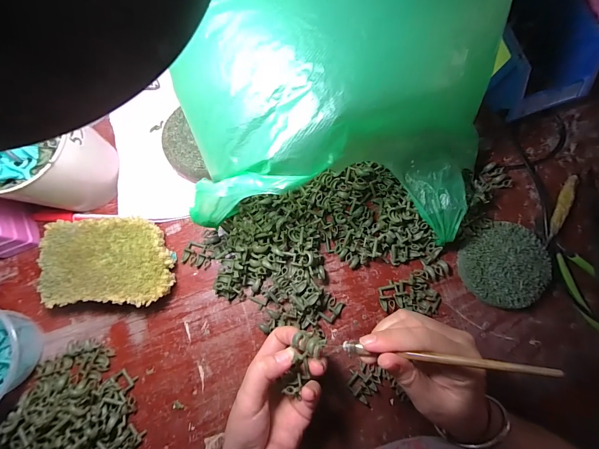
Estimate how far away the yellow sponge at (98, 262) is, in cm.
33.9
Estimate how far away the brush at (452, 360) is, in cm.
21.4
